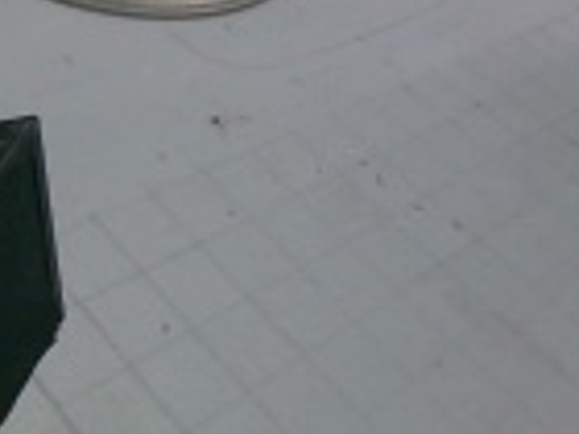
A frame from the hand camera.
Estimate the distance from the camera to point (295, 415).
approximately 236 mm

How far away from the viewer does point (502, 192) sit?
approximately 316 mm

Between point (506, 183) and point (76, 262), which is nearer the lens?
point (76, 262)

Depth of point (361, 18) from the viewer?
approximately 380 mm

Let me know the depth of point (440, 312).
approximately 270 mm

Depth estimate for point (564, 47), please.
approximately 401 mm

Measure point (502, 192) to point (440, 312), straight line.
approximately 67 mm

